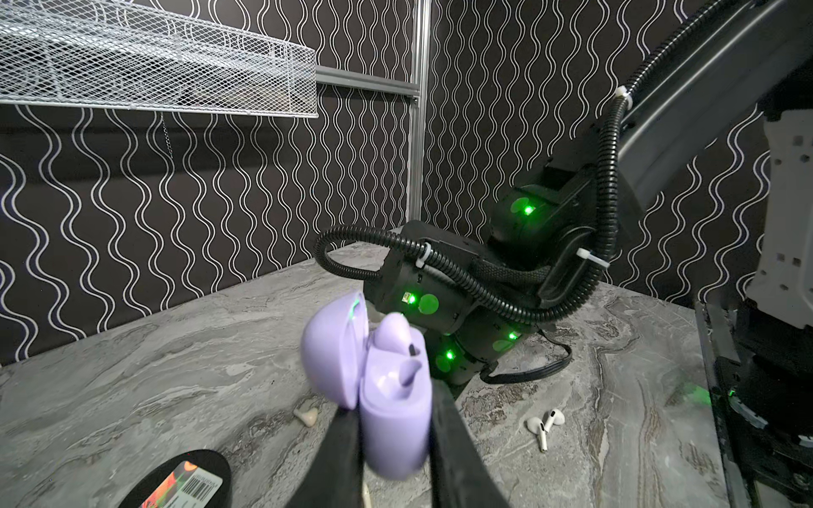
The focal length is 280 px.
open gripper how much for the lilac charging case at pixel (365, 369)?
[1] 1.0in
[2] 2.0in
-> 1
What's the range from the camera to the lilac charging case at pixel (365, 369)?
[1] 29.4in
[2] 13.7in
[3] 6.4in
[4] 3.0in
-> 4
